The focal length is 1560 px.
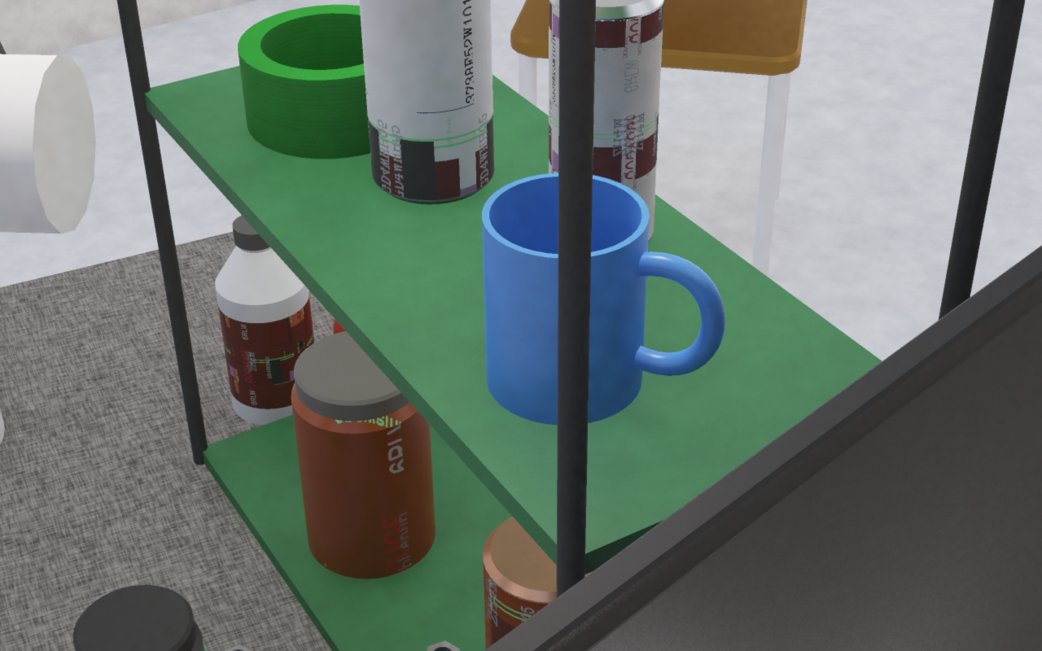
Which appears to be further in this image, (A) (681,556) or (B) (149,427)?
(B) (149,427)

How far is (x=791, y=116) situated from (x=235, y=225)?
7.273ft

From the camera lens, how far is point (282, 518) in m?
1.033

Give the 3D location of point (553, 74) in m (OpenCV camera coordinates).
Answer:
(0.015, -0.118, 0.732)

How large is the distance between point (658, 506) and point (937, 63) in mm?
2900

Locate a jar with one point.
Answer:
[361,463]

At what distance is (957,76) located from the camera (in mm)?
3273

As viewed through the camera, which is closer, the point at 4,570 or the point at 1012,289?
the point at 1012,289

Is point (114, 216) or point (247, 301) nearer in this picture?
point (247, 301)

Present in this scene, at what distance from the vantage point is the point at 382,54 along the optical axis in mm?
777

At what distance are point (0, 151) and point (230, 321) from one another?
384 mm

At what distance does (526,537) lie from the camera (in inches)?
33.64

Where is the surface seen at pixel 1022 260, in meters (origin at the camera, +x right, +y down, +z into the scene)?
(0.125, -0.016, 0.390)

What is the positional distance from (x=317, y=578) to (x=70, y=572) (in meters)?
0.164

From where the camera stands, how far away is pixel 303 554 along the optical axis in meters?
1.005

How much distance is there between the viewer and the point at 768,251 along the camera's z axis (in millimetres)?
2485

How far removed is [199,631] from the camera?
0.847 m

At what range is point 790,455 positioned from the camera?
32.8 cm
